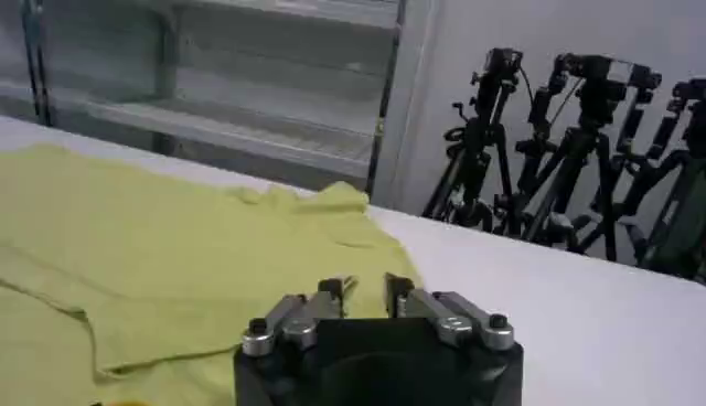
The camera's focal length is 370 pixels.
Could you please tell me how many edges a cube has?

A cube has twelve edges.

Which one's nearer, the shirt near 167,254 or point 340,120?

the shirt near 167,254

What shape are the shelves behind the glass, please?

The shelves are long, flat and straight-edged.

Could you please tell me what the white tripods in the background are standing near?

The tripods are black, not white.

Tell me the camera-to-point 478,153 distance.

approx. 89.2 cm

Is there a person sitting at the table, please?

No, nobody is visible.

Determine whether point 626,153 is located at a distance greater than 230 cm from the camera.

no

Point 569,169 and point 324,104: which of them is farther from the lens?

point 324,104

